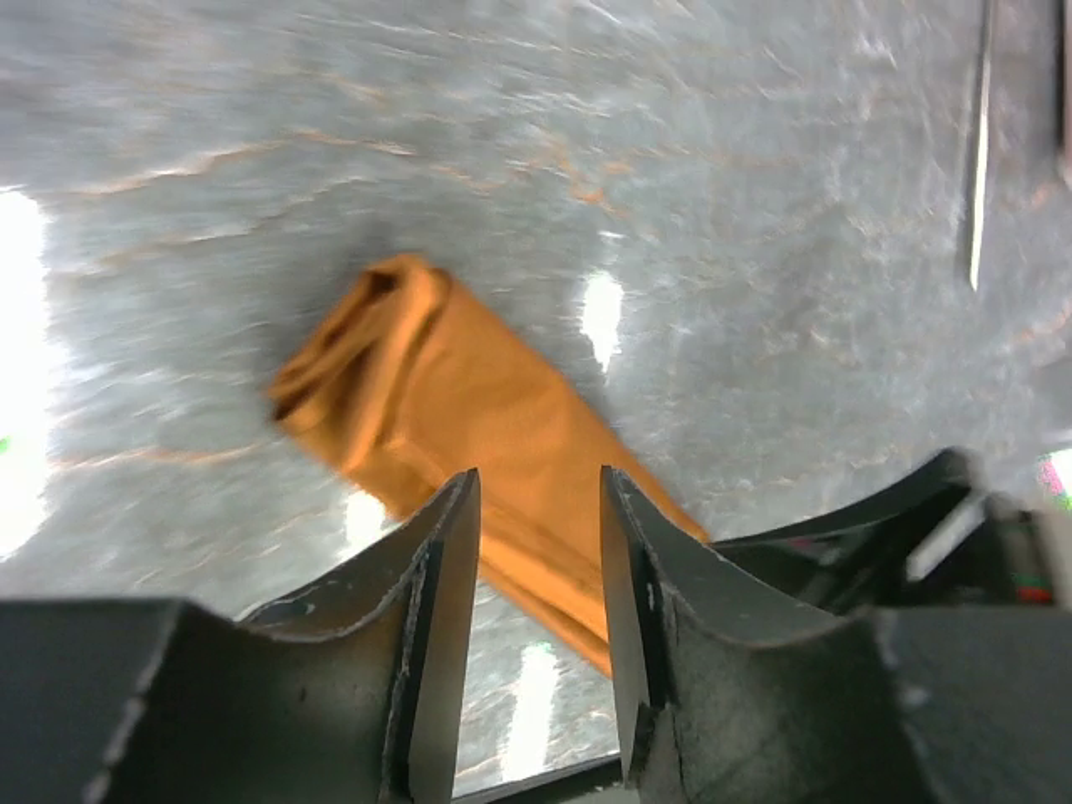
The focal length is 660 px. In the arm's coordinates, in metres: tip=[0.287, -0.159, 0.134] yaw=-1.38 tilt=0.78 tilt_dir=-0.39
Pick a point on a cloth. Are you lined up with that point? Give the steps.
Cloth: pixel (411, 389)
Spot straight below the gripper: (412, 400)
Offset right in the image ≈ 0.001 m
Offset up in the image ≈ 0.004 m
Image right, in the arm's axes = (cos(yaw), sin(yaw)) = (cos(-1.38), sin(-1.38)) = (0.190, -0.982)
Image up, in the arm's axes = (-sin(yaw), cos(yaw)) = (0.982, 0.190)
Move = offset right × image right + offset up × image up = 0.001 × (0.190, -0.982) + 0.004 × (0.982, 0.190) = (0.004, 0.000) m
New position = tip + move = (0.287, -0.159) + (0.004, 0.000) = (0.291, -0.159) m
Distance to move = √(0.004² + 0.000²) = 0.004 m
Lined up (within 0.02 m)? 0.004 < 0.02, so yes
